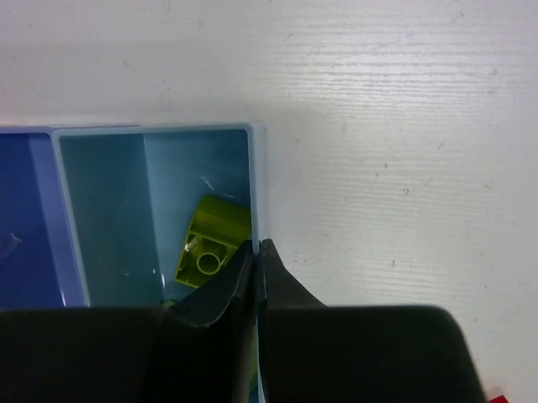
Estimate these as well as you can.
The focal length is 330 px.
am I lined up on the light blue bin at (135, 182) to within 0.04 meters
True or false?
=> false
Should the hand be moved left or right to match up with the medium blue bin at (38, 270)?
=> left
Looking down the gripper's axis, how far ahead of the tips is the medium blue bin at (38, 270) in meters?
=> ~0.019 meters
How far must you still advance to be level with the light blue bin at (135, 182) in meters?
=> ~0.044 meters
